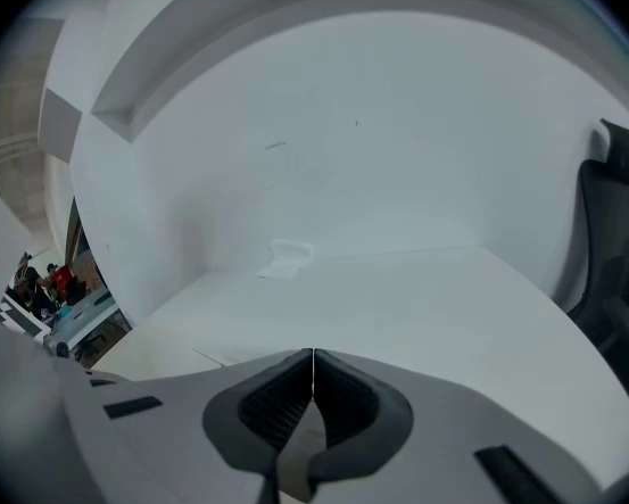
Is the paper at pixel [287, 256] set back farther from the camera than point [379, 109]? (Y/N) Y
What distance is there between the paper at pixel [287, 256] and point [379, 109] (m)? 0.383
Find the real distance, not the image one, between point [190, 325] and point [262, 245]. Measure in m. 0.252
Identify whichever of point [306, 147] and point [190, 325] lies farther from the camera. point [306, 147]
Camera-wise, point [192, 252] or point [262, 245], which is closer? point [262, 245]
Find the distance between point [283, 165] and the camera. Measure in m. 0.354
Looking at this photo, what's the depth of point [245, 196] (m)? 0.401
